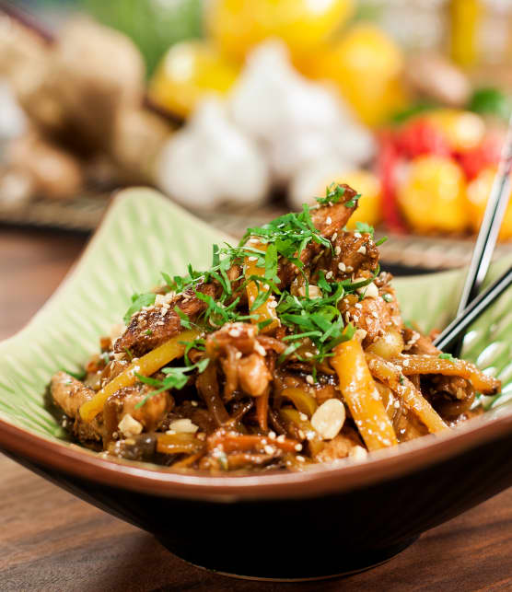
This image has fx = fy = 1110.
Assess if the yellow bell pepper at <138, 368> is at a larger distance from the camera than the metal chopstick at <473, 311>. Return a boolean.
false
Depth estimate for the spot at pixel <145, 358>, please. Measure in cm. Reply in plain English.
The distance between the lens and the spot at pixel <145, 358> is 30 centimetres.
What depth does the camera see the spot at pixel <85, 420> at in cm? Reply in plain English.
Measured from the camera, the spot at pixel <85, 420> is 30 centimetres away.
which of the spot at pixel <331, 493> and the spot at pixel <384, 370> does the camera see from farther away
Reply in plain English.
In terms of distance to the camera, between the spot at pixel <331, 493> and the spot at pixel <384, 370> the larger belongs to the spot at pixel <384, 370>.
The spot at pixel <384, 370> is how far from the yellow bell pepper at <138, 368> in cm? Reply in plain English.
The straight-line distance between the yellow bell pepper at <138, 368> and the spot at pixel <384, 370> is 7 centimetres.
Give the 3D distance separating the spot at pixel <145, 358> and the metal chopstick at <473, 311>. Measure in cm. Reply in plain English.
Between the spot at pixel <145, 358> and the metal chopstick at <473, 311>, the distance is 12 centimetres.
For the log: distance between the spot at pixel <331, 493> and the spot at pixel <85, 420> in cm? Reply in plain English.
The vector from the spot at pixel <331, 493> to the spot at pixel <85, 420> has a length of 10 centimetres.
